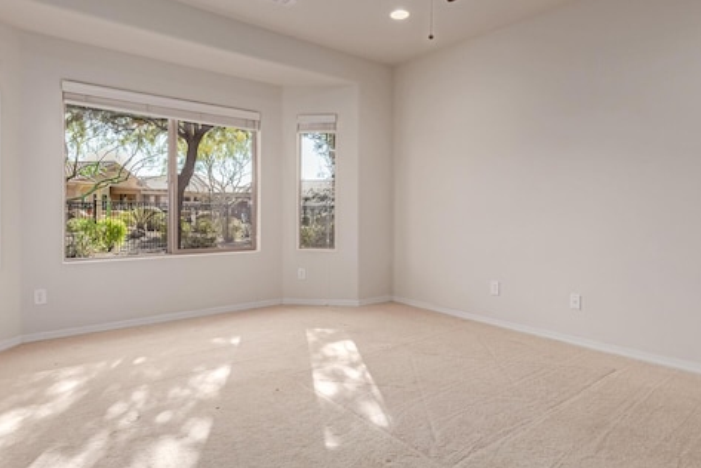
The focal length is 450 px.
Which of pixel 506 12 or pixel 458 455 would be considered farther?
pixel 506 12

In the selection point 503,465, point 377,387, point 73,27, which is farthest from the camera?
point 73,27

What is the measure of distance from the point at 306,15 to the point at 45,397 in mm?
3420

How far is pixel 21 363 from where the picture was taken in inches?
124

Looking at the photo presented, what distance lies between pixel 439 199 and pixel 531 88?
4.65 ft

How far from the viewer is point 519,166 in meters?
4.13

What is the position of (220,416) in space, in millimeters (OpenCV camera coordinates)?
(-685, 957, 2380)

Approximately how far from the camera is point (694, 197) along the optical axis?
3.10 metres

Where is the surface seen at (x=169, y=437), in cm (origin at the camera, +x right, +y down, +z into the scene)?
(-86, 97, 216)

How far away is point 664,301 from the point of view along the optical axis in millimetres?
3267

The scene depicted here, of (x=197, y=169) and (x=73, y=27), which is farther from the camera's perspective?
(x=197, y=169)

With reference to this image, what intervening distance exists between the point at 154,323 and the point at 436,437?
10.1ft

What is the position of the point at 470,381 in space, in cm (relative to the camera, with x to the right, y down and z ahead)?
(76, 94, 292)

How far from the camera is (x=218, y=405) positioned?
253 cm

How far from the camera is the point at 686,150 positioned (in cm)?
313

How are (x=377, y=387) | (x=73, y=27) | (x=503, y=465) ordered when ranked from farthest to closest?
(x=73, y=27)
(x=377, y=387)
(x=503, y=465)

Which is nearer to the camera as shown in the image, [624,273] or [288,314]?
[624,273]

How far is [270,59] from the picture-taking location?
166 inches

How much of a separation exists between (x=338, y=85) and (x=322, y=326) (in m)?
2.65

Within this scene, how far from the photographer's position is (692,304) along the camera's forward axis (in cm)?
314

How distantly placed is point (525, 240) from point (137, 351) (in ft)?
11.1

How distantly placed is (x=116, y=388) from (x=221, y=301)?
205 centimetres

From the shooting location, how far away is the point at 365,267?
16.9 ft
